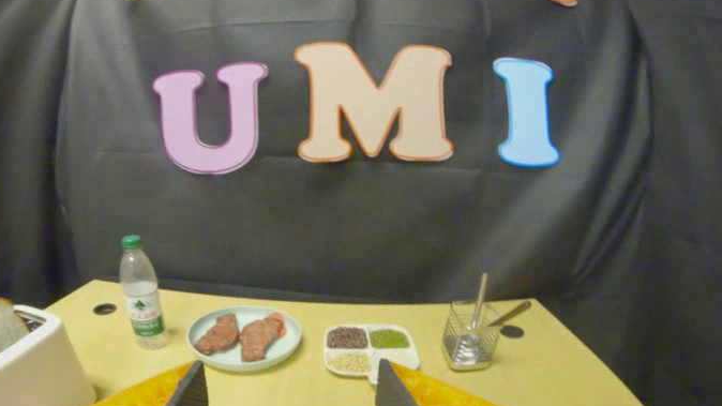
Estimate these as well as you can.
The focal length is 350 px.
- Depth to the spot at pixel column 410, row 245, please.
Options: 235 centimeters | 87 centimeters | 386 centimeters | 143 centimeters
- 87 centimeters
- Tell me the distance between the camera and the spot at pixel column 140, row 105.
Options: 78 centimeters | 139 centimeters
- 78 centimeters
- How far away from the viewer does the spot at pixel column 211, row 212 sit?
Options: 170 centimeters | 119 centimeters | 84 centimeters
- 84 centimeters
